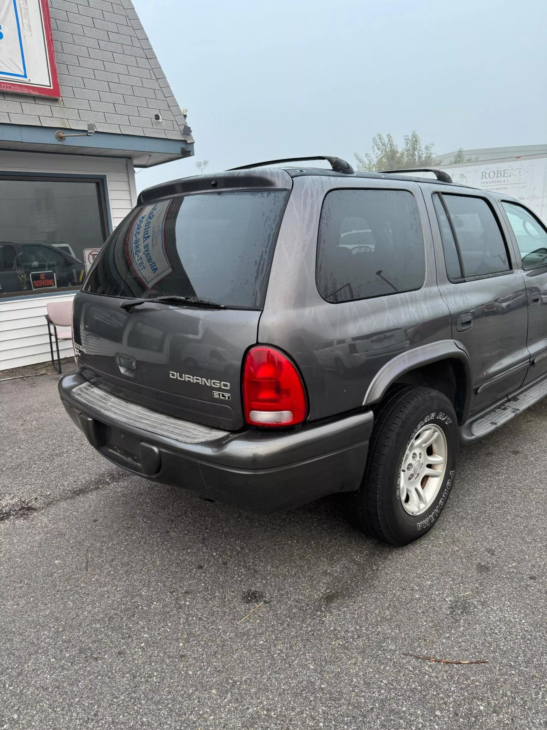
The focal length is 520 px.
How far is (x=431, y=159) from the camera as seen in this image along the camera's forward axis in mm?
42250

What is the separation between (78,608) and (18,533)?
900 millimetres

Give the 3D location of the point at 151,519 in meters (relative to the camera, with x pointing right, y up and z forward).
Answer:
(-0.73, -0.92, 3.10)

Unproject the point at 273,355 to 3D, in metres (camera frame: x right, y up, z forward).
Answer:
(0.00, 0.04, 2.03)

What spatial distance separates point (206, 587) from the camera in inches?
97.8

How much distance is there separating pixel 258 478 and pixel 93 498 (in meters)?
1.81

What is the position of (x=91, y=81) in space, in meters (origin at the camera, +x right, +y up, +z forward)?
(-2.35, 3.65, 6.71)

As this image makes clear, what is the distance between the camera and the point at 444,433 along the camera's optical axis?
111 inches

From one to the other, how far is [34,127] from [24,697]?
5.93 meters

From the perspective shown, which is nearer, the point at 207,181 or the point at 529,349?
the point at 207,181

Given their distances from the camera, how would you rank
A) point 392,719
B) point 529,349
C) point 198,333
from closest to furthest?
point 392,719
point 198,333
point 529,349

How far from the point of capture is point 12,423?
487 cm

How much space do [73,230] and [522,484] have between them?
21.3 ft

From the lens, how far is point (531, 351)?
3.76m

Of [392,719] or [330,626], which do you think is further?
[330,626]

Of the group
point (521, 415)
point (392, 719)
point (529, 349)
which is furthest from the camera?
point (521, 415)

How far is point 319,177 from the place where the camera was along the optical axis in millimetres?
2334

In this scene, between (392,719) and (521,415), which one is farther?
(521,415)

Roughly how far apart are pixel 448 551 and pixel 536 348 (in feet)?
6.23

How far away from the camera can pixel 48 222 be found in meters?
7.03

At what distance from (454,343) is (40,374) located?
5.52 meters

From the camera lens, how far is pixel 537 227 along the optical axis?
4.20 meters

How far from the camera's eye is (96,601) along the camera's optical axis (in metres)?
2.41
